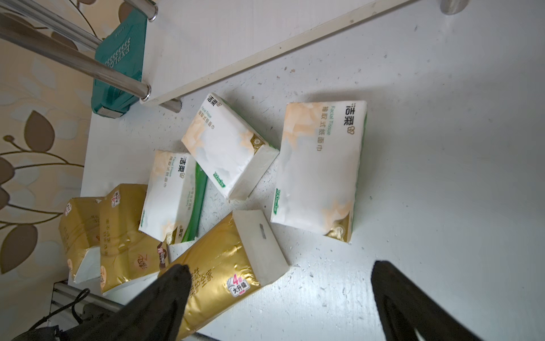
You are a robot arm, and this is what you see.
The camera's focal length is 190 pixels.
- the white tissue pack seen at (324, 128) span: 0.131 meters
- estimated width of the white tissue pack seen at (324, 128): 0.087 meters
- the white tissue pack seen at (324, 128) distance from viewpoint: 0.208 meters
